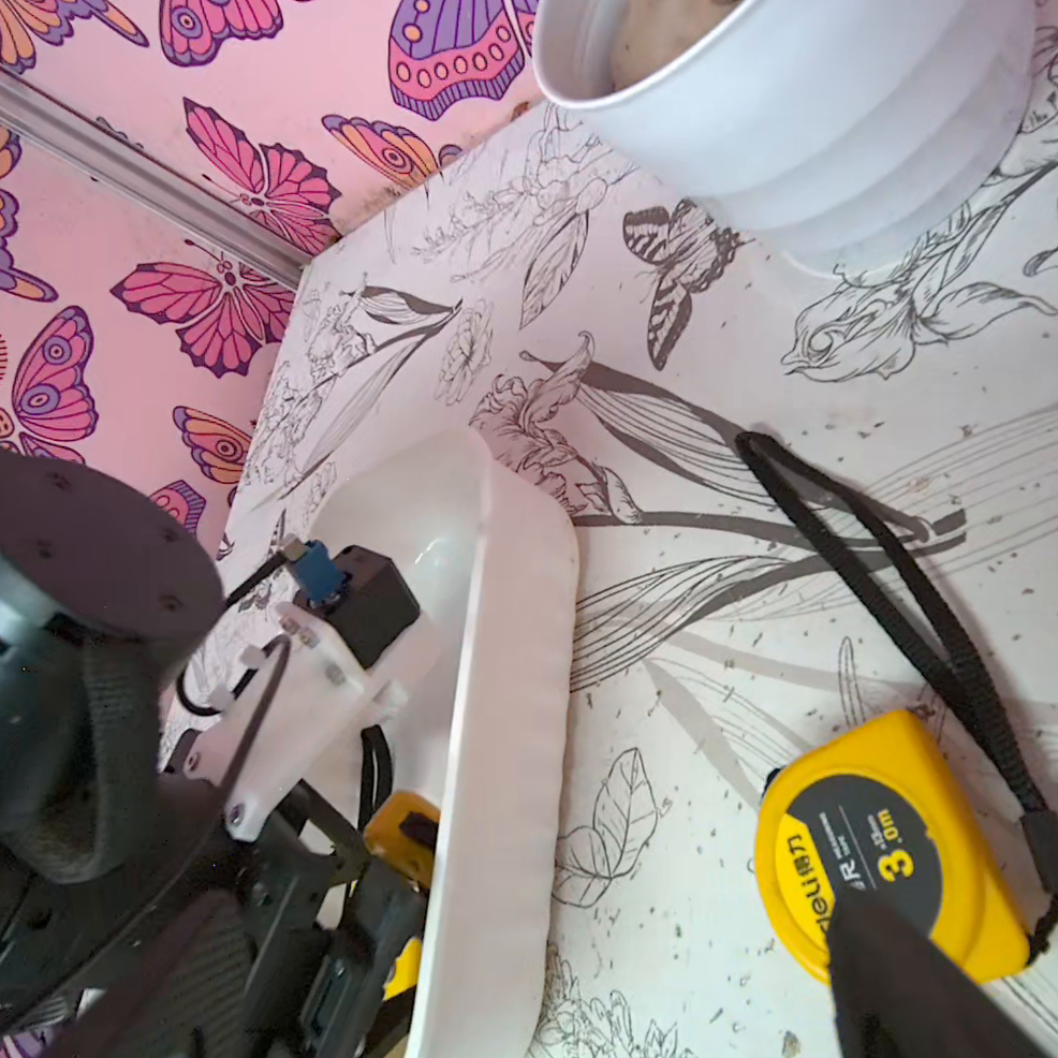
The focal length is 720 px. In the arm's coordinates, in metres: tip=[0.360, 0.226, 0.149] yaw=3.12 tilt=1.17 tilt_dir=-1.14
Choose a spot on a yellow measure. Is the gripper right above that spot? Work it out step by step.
Yellow measure: at (870, 824)
Going straight down, the gripper lands at: (944, 954)
Error right in the picture ≈ -0.002 m
Error up in the picture ≈ 0.026 m
Picture right, in the arm's axes = (cos(yaw), sin(yaw)) = (cos(3.12), sin(3.12)) = (-1.000, 0.022)
Picture up, in the arm's axes = (-sin(yaw), cos(yaw)) = (-0.022, -1.000)
Move = error right * picture right + error up * picture up = -0.002 * (-1.000, 0.022) + 0.026 * (-0.022, -1.000) = (0.001, -0.026) m
Goal = tip + move = (0.360, 0.226) + (0.001, -0.026) = (0.361, 0.200) m
Distance to move = sqrt(0.001^2 + (-0.026)^2) = 0.026 m
Lined up (within 0.02 m)? 0.026 >= 0.02, so no
